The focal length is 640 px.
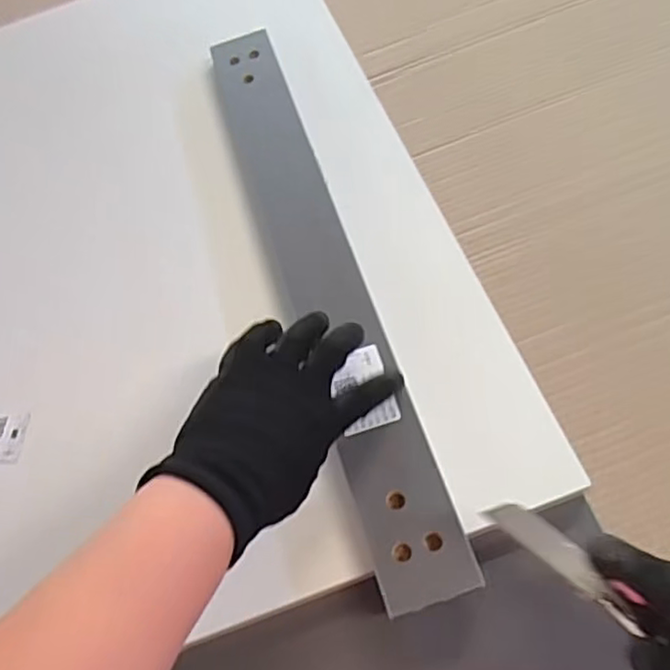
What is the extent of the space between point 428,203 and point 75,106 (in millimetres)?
454

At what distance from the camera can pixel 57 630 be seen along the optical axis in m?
0.22

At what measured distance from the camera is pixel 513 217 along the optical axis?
0.57 metres

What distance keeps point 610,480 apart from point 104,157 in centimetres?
62.2

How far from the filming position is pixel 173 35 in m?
0.77

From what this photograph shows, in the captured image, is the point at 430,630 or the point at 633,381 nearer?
the point at 430,630

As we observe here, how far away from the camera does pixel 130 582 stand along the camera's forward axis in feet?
0.81

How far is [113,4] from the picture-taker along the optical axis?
0.75 m

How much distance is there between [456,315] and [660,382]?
167mm

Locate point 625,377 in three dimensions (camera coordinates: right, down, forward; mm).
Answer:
(224, 33, 493)

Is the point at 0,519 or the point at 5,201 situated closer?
the point at 0,519

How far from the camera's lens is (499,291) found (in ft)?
1.81

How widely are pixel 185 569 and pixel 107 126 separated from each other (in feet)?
2.03

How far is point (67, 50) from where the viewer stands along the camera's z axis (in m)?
0.74

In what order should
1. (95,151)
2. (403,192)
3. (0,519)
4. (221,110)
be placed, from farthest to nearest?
(95,151)
(221,110)
(403,192)
(0,519)

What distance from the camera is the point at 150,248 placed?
700 mm

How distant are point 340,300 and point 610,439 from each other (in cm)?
22.7

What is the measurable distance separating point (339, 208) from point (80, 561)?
34.4cm

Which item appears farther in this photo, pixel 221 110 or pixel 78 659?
pixel 221 110

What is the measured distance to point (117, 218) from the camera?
0.72 m

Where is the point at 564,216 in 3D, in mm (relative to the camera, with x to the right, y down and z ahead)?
(200, -103, 555)

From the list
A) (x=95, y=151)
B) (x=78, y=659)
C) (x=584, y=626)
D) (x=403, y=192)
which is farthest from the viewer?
(x=95, y=151)

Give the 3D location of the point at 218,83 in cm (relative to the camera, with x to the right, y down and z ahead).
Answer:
(-11.1, -24.0, 61.1)
